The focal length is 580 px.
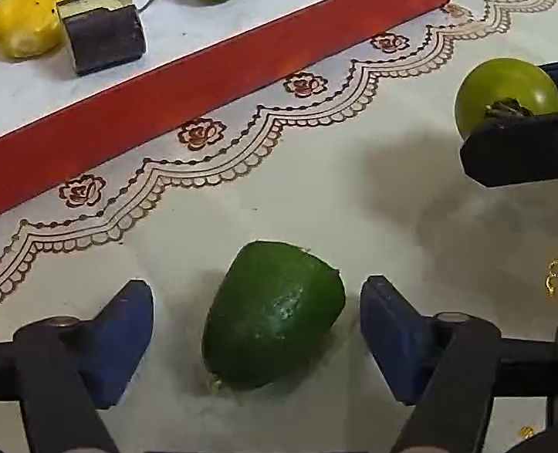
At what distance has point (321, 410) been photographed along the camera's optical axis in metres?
0.15

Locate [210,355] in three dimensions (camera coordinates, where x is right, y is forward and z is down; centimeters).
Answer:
(-1.7, 14.1, 3.2)

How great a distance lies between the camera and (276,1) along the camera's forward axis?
0.938 ft

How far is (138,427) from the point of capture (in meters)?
0.15

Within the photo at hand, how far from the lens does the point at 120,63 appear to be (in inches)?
9.90

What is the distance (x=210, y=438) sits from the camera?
0.14 m

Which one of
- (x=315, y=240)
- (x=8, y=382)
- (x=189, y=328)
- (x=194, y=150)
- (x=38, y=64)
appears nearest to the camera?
(x=8, y=382)

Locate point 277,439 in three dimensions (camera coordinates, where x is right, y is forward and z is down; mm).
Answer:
(0, 145, 56)

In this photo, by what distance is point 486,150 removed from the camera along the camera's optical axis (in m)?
0.16

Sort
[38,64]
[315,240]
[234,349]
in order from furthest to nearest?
1. [38,64]
2. [315,240]
3. [234,349]

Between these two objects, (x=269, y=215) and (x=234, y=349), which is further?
(x=269, y=215)

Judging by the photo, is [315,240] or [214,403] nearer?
[214,403]

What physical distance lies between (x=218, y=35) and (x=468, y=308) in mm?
177

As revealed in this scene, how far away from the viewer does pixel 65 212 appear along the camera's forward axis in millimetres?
198

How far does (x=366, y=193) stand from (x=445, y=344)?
0.10 m

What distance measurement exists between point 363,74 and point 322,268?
129 millimetres

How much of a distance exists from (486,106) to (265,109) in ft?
0.33

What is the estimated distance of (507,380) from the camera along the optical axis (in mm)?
94

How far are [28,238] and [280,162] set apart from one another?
0.10 meters

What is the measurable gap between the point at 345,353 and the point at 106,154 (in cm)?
11.6

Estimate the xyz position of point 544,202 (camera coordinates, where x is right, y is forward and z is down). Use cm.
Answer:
(9.6, 19.3, -0.7)

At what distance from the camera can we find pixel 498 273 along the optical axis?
175mm

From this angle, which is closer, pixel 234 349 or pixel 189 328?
pixel 234 349
